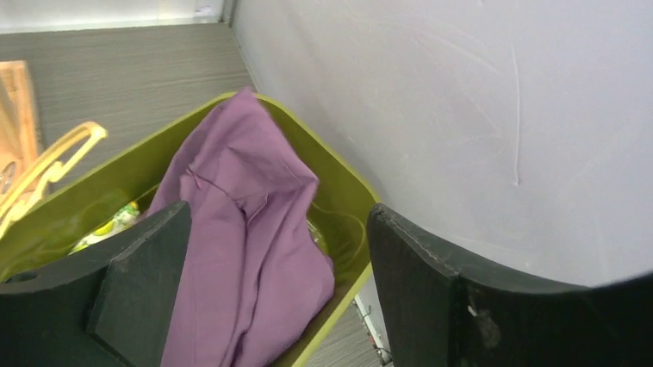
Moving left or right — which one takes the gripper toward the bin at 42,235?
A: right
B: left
B
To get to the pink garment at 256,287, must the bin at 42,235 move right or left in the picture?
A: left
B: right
B
